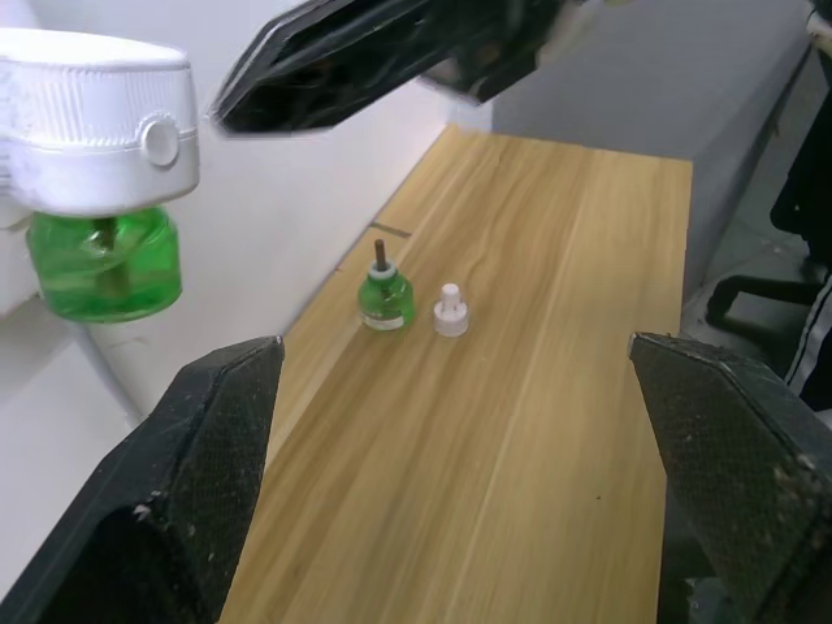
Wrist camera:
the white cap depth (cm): 41.1
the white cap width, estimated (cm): 2.6
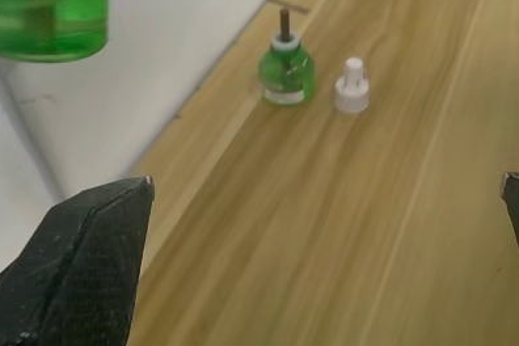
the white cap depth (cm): 40.6
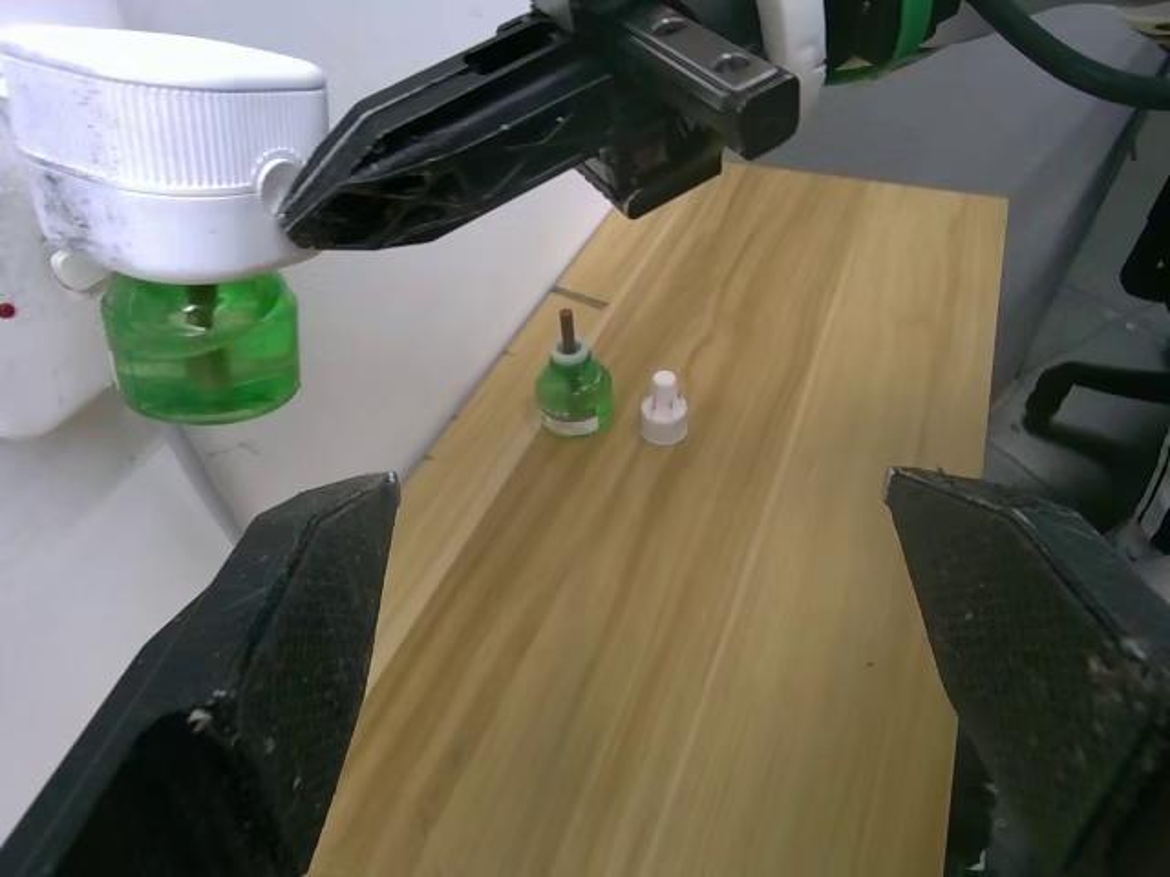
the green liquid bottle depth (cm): 15.9
